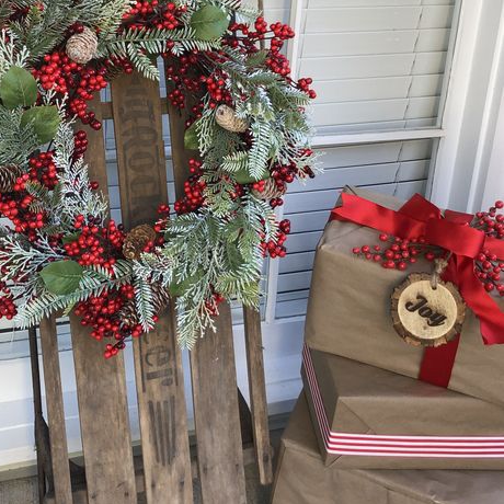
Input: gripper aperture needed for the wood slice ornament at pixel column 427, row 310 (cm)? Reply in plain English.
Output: The estimated width of the wood slice ornament at pixel column 427, row 310 is 10 cm.
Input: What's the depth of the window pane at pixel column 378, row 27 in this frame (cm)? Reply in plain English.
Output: The distance between the lens and the window pane at pixel column 378, row 27 is 151 cm.
